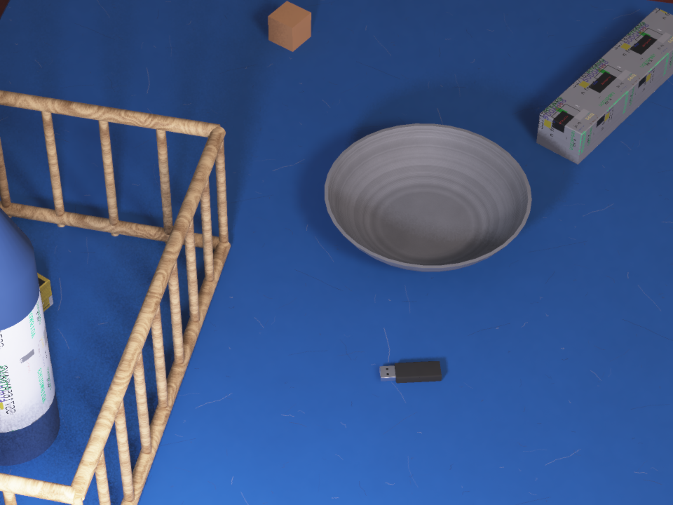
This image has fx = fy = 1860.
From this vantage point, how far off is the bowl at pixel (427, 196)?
Depth: 1.60 m.
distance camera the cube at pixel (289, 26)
The depth is 1.72 m.
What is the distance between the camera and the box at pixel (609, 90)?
Around 1.65 m.
